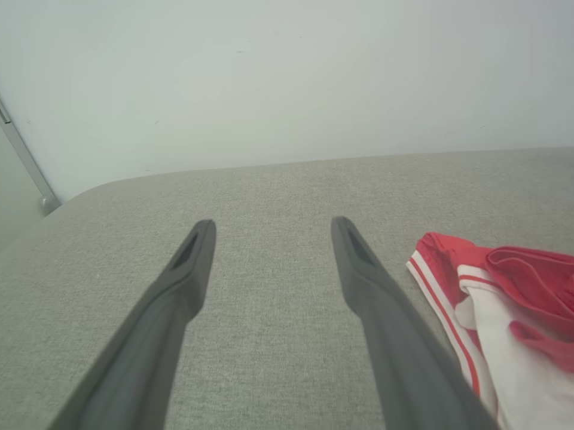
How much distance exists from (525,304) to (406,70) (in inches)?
19.87

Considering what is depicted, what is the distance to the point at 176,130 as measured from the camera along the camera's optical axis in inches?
25.24

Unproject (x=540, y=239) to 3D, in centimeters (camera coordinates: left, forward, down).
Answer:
(-22.7, 25.3, 2.2)

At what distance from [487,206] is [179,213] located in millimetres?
349

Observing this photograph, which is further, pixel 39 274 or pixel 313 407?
pixel 39 274

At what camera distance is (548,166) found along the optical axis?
0.367 metres

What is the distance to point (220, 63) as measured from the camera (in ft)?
1.818

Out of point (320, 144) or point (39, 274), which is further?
point (320, 144)

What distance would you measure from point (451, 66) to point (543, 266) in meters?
0.499

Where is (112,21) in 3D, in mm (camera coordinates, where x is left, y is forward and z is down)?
(329, 524, -364)

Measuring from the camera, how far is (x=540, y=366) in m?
0.155

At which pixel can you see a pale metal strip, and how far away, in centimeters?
[2, 114], 63.2 centimeters

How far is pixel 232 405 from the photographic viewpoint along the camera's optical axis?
0.179 m

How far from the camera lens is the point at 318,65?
0.545 m

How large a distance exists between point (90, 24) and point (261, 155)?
412 millimetres

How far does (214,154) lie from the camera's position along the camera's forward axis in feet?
2.185

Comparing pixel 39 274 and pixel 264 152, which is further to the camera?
pixel 264 152

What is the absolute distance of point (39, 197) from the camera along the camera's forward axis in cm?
73.1
